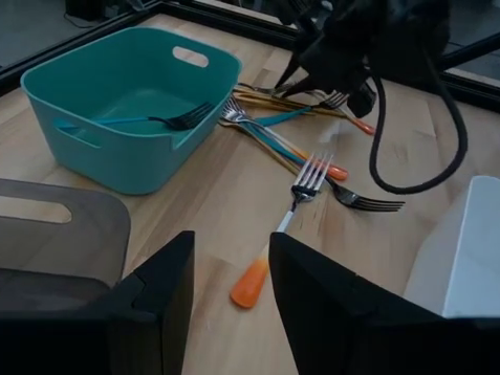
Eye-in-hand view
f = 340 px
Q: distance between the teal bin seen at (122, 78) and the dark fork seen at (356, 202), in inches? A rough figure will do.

12

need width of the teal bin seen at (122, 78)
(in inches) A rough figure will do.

9

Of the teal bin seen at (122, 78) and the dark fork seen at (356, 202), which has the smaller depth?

dark fork

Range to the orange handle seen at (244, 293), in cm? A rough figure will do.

26

